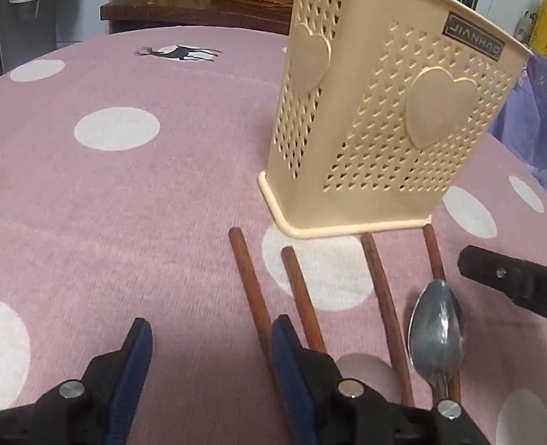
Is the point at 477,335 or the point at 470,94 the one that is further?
the point at 477,335

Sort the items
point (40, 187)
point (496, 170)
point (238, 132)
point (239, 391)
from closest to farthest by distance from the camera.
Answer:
1. point (239, 391)
2. point (40, 187)
3. point (238, 132)
4. point (496, 170)

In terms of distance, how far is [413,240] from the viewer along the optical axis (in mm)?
233

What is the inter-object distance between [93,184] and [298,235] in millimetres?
134

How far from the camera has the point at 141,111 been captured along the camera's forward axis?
0.889ft

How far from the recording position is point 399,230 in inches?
9.31

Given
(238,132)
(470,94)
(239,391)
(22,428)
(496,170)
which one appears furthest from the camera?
(496,170)

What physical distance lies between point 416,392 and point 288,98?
0.172m

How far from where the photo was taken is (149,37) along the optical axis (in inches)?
16.73

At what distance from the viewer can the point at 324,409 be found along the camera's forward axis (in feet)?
0.248

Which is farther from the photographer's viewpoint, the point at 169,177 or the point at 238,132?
the point at 238,132

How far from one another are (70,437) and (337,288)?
0.509 ft

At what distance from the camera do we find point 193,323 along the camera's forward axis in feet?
0.498

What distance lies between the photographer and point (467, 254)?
7.03 inches

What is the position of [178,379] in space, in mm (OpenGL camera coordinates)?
(-39, -67, -131)

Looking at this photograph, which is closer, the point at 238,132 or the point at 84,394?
the point at 84,394

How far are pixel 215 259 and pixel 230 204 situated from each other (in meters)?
0.044

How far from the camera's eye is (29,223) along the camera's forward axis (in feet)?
0.536

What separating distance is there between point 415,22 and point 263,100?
0.749 ft

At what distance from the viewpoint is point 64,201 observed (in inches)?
7.16

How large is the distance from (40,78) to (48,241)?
0.254m

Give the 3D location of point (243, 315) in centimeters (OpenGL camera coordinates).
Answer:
(-1.4, -4.5, -16.1)

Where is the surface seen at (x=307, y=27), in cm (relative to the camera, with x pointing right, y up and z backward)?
(2.0, 9.4, -14.6)
